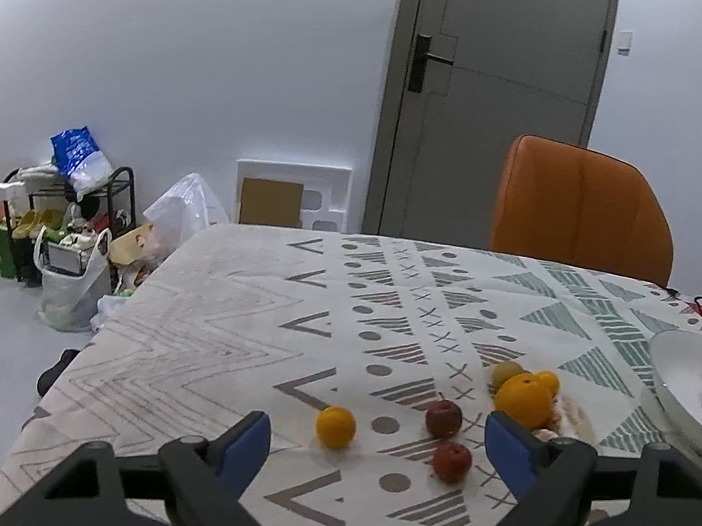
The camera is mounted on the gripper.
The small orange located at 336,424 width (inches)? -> 1.0 inches.
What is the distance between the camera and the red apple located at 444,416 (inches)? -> 11.0 inches.
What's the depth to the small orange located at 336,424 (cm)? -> 25.6 centimetres.
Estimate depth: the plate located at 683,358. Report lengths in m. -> 0.387 metres.
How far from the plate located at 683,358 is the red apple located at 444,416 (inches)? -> 12.0 inches.
